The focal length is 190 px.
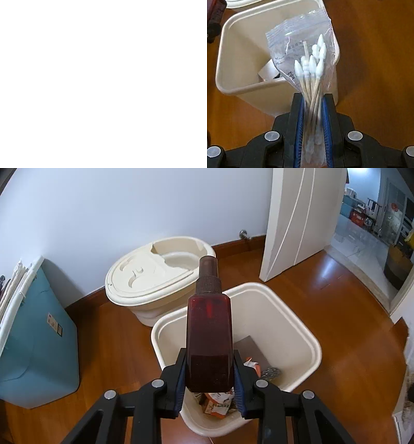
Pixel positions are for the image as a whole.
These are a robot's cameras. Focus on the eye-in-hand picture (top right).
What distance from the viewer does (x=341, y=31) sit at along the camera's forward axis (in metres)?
0.637

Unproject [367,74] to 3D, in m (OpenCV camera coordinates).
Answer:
(0.171, -0.026, 0.557)

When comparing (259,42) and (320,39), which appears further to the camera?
(259,42)

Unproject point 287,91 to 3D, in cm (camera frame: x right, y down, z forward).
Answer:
(-4.4, 1.4, 36.1)

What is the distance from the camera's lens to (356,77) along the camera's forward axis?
560mm

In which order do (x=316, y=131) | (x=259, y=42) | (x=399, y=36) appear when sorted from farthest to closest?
(x=399, y=36) → (x=259, y=42) → (x=316, y=131)

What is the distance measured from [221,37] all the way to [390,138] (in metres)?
0.492

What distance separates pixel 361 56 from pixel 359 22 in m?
0.143

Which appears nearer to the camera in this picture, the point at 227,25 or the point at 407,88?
the point at 227,25

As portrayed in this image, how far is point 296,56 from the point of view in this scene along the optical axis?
13.9 centimetres

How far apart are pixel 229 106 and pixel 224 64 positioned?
28.0 centimetres

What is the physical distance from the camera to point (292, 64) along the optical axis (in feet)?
0.453

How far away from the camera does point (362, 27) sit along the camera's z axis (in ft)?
2.063

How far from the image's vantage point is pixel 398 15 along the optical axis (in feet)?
2.035

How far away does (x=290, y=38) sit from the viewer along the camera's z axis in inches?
5.56

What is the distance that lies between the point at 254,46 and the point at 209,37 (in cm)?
26.2

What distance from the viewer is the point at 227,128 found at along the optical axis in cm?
57.2
